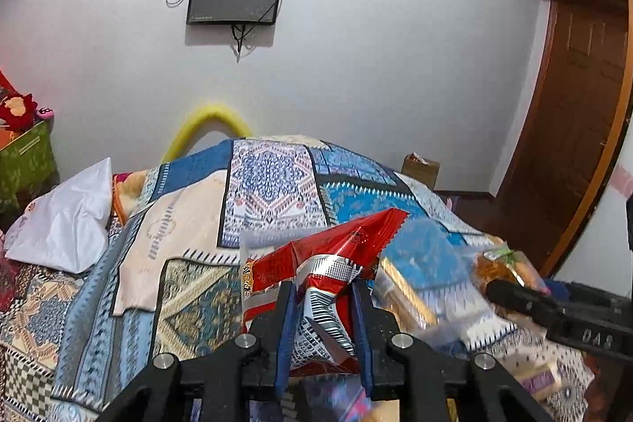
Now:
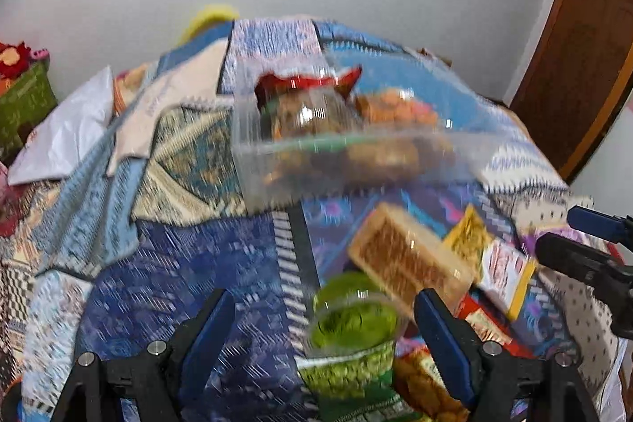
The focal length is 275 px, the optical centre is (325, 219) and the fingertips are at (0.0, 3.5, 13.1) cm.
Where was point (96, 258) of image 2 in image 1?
[112, 398]
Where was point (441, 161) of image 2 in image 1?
[427, 333]
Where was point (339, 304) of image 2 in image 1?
out of view
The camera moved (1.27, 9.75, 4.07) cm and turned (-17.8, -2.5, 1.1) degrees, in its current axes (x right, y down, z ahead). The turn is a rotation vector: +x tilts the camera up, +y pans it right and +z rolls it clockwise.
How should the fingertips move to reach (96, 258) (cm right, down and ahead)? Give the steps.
Match in image 1: (112, 398)
Lens distortion: too large to triangulate
Estimated depth ≈ 20.6 cm
Right of the camera ≈ -23.6 cm
Down from the camera ≈ 4.0 cm
Offset = (right, down, depth) - fingertips = (-23.6, 4.0, 20.6) - (0.0, 3.5, 13.1) = (-23.6, 0.5, 7.5) cm
Is that point where the fingertips would close? no
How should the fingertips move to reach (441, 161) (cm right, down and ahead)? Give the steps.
Match in image 1: (427, 333)
Lens distortion: too large to triangulate
Estimated depth ≈ 23.3 cm
Right of the camera ≈ 10.6 cm
Down from the camera ≈ -5.3 cm
Offset = (right, down, depth) - fingertips = (10.6, -5.3, 23.3) - (0.0, 3.5, 13.1) = (10.6, -8.8, 10.2) cm
Is that point where the fingertips would close? no
